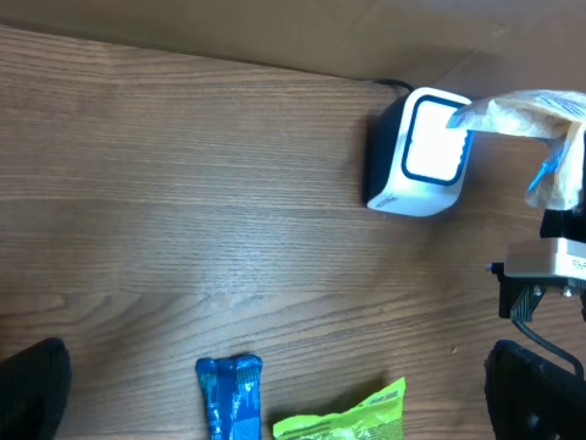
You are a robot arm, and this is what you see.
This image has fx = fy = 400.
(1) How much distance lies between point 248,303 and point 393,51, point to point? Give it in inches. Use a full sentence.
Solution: The estimated distance from point 393,51 to point 248,303 is 12.5 in.
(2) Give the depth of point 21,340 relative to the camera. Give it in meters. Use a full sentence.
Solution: From where the picture was taken, point 21,340 is about 0.335 m away.
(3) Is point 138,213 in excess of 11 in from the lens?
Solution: yes
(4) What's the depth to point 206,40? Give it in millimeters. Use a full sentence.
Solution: The z-distance from the camera to point 206,40 is 418 mm.
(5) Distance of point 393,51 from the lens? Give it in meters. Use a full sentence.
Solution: From the lens, point 393,51 is about 0.443 m away.
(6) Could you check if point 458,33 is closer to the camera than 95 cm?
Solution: yes
